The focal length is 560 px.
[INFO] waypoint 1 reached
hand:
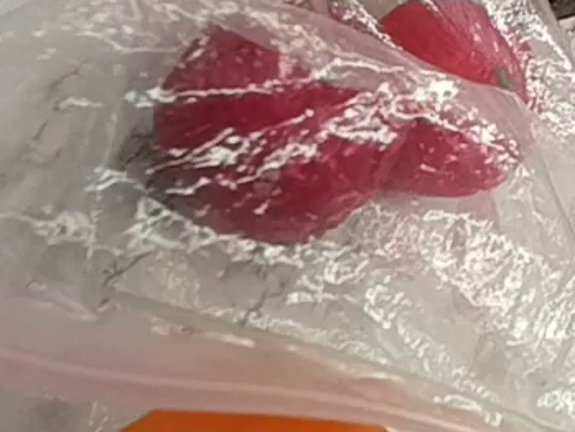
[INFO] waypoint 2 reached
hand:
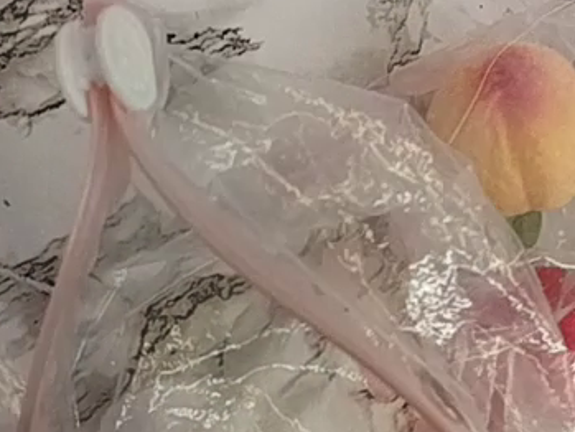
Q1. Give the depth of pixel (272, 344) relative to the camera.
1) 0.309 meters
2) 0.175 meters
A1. 2

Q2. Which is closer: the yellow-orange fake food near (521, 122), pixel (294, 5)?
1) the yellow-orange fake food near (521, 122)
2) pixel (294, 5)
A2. 1

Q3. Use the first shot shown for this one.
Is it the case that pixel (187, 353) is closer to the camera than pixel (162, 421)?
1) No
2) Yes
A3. 1

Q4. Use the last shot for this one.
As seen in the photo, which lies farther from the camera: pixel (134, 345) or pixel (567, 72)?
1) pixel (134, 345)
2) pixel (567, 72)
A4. 2

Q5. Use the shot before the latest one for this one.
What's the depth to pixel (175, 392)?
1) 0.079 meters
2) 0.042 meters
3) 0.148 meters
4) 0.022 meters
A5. 3

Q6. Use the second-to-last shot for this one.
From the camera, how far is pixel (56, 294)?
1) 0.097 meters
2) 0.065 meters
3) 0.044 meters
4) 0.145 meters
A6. 4

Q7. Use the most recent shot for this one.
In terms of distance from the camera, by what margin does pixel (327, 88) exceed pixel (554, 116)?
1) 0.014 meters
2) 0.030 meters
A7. 2

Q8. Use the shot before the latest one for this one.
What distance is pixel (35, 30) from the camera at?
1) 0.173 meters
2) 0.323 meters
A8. 1

